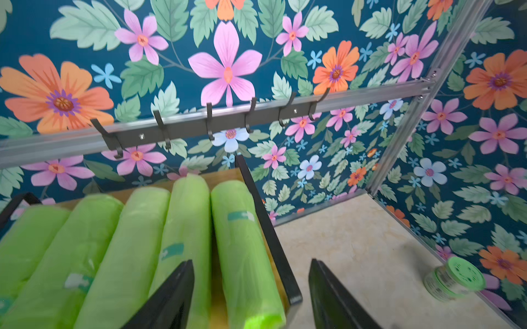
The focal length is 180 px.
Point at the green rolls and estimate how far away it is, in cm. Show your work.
Position in the image: (142, 241)
Edge pixels: (105, 253), (154, 273)
Size in the image = √((154 - 105)² + (273 - 253)²) = 53 px
Real size ≈ 4.5 cm
Depth = focal length · real size / size in the image = 180 · 4.5 / 53 = 15.3 cm
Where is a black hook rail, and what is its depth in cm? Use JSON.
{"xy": [199, 125], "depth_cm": 33.1}
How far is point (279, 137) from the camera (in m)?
0.473
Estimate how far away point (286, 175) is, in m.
0.568
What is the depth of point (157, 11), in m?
0.253
